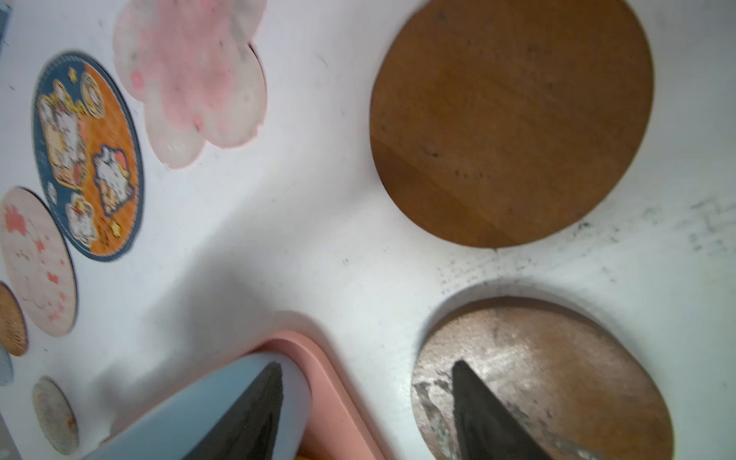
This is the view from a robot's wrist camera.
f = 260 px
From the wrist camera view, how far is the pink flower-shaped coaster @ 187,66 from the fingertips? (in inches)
The fingertips are 8.6 in from the pink flower-shaped coaster @ 187,66.
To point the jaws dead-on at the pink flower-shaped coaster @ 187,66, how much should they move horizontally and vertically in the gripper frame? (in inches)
To line the gripper up with the pink flower-shaped coaster @ 187,66 in its own frame, it should move 5.0 in to the left and 4.0 in up.
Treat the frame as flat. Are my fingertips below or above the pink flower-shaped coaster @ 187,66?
In the frame, the fingertips are below the pink flower-shaped coaster @ 187,66.
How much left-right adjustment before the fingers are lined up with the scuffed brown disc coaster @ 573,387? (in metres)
0.095 m to the right.
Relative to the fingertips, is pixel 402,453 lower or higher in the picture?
Pixel 402,453 is lower in the picture.
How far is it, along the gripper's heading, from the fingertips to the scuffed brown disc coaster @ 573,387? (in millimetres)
Around 14 mm to go.
